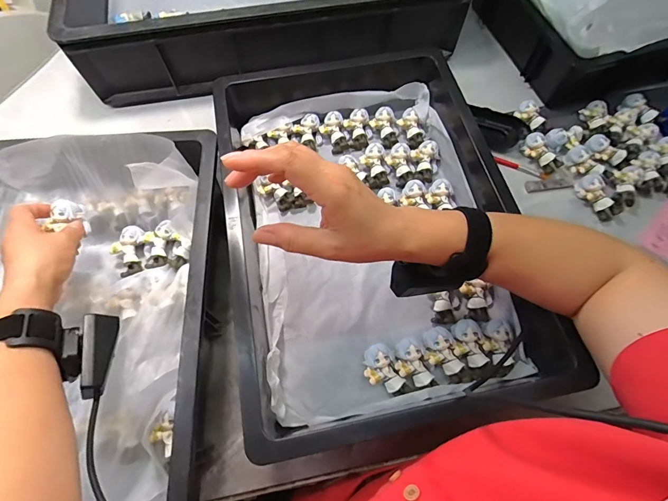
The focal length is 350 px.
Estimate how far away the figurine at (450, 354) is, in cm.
39.1
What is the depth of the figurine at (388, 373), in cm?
38.3
